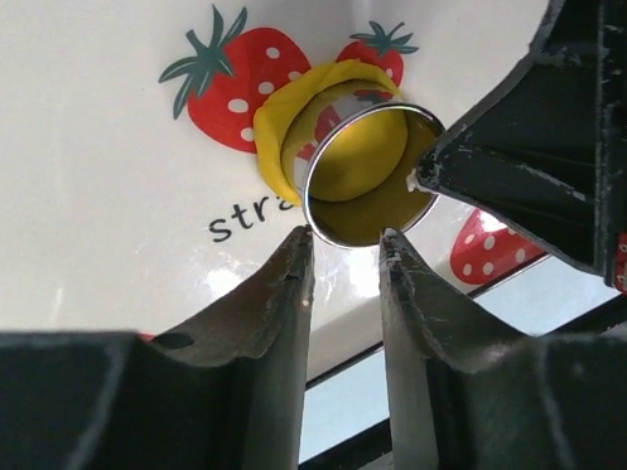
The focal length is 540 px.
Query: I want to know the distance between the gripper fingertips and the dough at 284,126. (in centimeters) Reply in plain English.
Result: approx 7 centimeters
